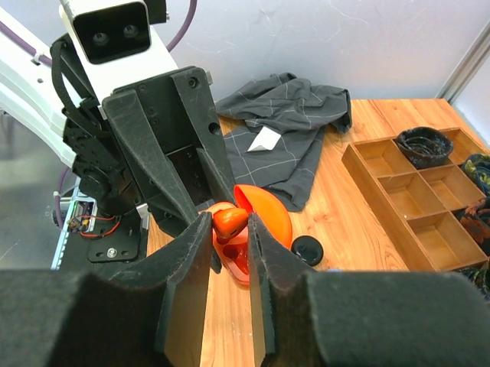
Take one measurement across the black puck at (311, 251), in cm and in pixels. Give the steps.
True size ≈ 4.7 cm
Edges: (296, 238), (321, 260)
Apparent size = sqrt((321 - 296)^2 + (260 - 238)^2) = 33 px
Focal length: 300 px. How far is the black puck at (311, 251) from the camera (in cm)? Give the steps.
Depth = focal length * true size / apparent size = 300 * 4.7 / 33 = 42.7 cm
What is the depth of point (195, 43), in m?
0.606
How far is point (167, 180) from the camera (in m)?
0.180
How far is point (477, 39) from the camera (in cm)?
66.5
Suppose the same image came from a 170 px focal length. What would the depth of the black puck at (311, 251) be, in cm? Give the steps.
Depth = focal length * true size / apparent size = 170 * 4.7 / 33 = 24.2 cm
